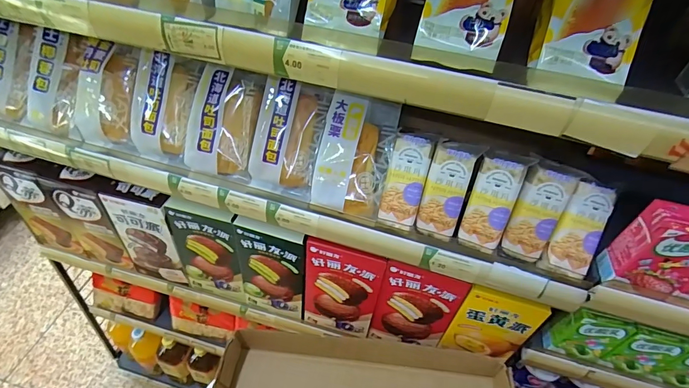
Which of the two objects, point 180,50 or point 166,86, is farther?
point 166,86

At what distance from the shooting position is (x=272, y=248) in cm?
57.7

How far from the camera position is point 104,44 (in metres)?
0.524

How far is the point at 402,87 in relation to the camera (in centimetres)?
39.0

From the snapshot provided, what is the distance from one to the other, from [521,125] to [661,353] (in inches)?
14.54

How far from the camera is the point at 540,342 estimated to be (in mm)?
560

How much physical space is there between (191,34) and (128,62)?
0.168m

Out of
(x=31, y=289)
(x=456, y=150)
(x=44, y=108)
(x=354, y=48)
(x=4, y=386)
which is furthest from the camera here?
(x=31, y=289)

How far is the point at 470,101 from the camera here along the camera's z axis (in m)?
0.374

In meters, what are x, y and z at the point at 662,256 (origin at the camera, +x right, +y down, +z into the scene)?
(0.313, 0.061, 0.381)

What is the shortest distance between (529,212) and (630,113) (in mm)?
144

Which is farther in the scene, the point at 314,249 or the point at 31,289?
the point at 31,289

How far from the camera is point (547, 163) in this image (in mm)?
440

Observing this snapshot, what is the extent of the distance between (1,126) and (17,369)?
3.428ft

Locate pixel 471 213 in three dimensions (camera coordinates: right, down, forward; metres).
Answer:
(0.150, 0.023, 0.458)

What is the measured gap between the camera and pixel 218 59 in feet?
1.362

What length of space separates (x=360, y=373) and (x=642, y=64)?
22.26 inches

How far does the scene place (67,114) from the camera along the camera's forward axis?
551 millimetres

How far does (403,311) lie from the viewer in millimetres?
602

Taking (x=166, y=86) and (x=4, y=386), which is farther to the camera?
(x=4, y=386)

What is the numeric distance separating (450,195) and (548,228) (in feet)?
0.381

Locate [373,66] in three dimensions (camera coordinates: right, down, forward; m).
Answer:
(0.028, -0.126, 0.383)

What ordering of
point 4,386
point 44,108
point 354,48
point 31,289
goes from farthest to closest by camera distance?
1. point 31,289
2. point 4,386
3. point 44,108
4. point 354,48
